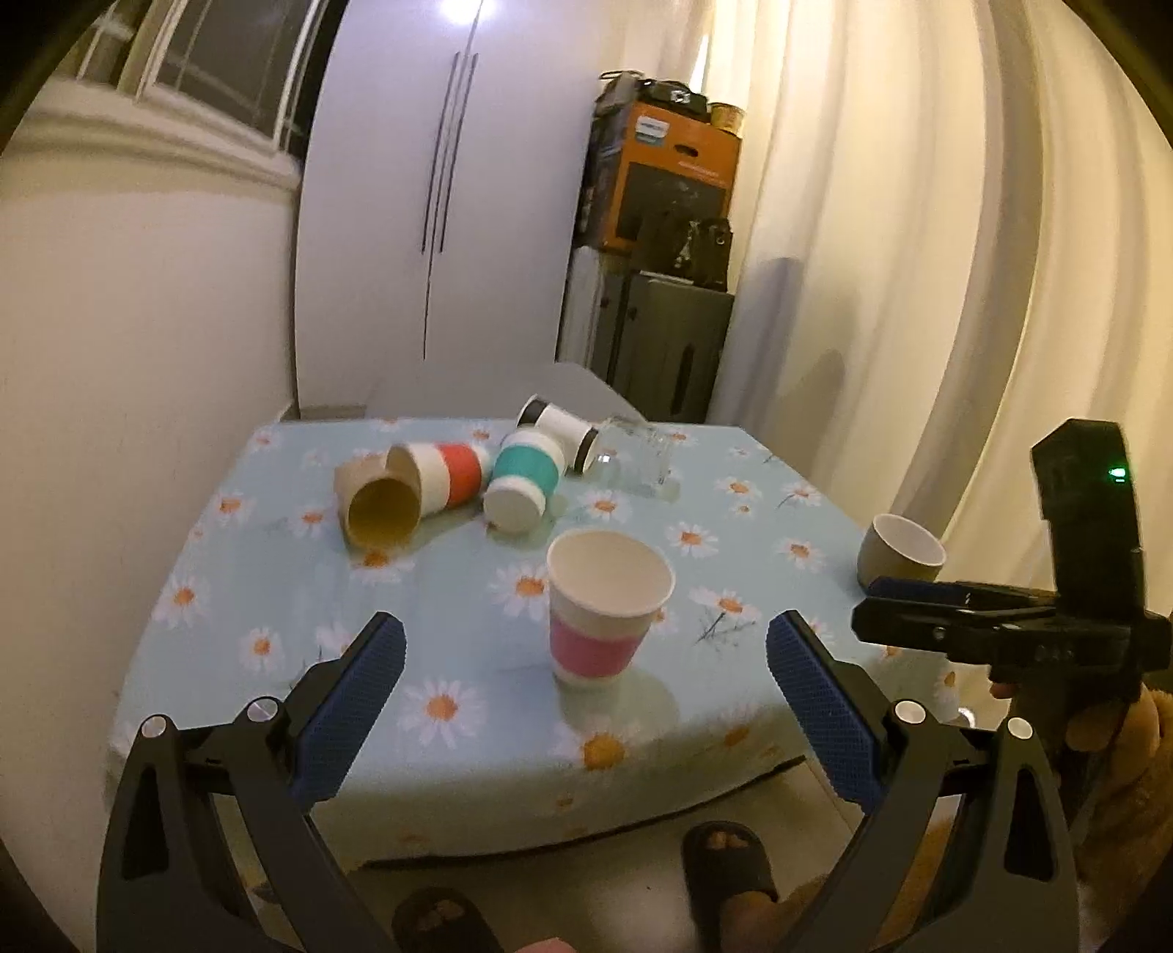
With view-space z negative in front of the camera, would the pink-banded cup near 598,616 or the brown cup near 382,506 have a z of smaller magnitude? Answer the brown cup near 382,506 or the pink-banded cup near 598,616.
the pink-banded cup

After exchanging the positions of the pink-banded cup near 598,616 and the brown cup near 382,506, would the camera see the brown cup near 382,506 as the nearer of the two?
yes

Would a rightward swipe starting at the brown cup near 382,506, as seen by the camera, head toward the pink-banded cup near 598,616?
yes

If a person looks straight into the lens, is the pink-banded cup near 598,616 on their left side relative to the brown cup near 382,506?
yes

